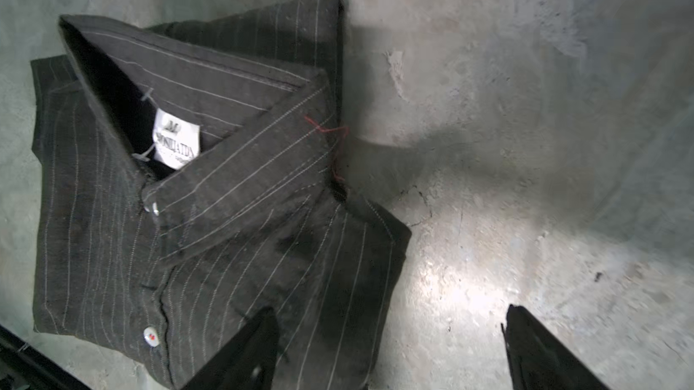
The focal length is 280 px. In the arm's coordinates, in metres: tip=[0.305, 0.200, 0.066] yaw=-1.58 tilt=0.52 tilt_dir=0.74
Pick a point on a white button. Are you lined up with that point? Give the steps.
White button: at (152, 336)
Where the gripper would land: (427, 248)
Gap right in the image ≈ -0.150 m
Gap up in the image ≈ -0.051 m
Image right, in the arm's axes = (cos(yaw), sin(yaw)) = (cos(-1.58), sin(-1.58)) = (-0.009, -1.000)
Image up, in the arm's axes = (-sin(yaw), cos(yaw)) = (1.000, -0.009)
Move = gap right × image right + gap up × image up = -0.150 × (-0.009, -1.000) + (-0.051) × (1.000, -0.009) = (-0.050, 0.150) m
New position = tip + move = (0.305, 0.200) + (-0.050, 0.150) = (0.255, 0.350) m
Length of the move = √((-0.050)² + 0.150²) = 0.158 m
Lined up (within 0.02 m)? 0.158 ≥ 0.02, so no
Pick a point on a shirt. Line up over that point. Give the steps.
Shirt: at (169, 252)
Where the gripper would land: (427, 248)
Gap right in the image ≈ -0.121 m
Gap up in the image ≈ 0.002 m
Image right, in the arm's axes = (cos(yaw), sin(yaw)) = (cos(-1.58), sin(-1.58)) = (-0.009, -1.000)
Image up, in the arm's axes = (-sin(yaw), cos(yaw)) = (1.000, -0.009)
Move = gap right × image right + gap up × image up = -0.121 × (-0.009, -1.000) + 0.002 × (1.000, -0.009) = (0.003, 0.121) m
New position = tip + move = (0.305, 0.200) + (0.003, 0.121) = (0.308, 0.321) m
Length of the move = √(0.003² + 0.121²) = 0.121 m
Lined up to begin with (within 0.02 m)? 0.121 ≥ 0.02, so no
